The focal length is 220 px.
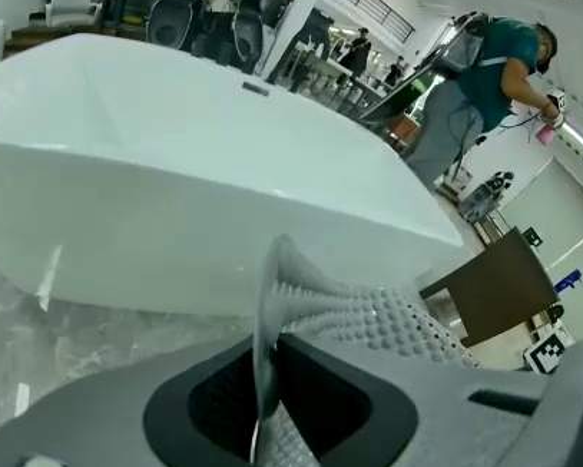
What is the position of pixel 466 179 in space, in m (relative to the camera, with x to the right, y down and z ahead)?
(4.403, -1.318, 4.606)

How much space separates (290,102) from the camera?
0.773m

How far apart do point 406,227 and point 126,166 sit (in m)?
0.526

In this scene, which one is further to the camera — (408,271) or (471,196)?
(471,196)

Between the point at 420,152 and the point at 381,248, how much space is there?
72.0 centimetres

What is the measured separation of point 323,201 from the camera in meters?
0.341

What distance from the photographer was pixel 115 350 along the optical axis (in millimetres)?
462

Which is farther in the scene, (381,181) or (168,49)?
(381,181)

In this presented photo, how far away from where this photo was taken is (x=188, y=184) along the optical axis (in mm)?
246

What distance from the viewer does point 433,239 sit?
0.558m

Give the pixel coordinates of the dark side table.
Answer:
[493,287]

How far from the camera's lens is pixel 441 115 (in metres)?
0.794

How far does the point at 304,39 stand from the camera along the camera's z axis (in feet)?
7.018

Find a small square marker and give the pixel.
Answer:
(542,354)

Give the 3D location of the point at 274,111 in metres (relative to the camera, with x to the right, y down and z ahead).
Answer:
(-0.060, -0.471, 0.761)

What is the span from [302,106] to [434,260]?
0.760 m

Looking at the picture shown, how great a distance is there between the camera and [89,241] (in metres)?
0.274

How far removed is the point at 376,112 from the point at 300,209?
917 millimetres

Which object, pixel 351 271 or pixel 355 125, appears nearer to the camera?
pixel 351 271
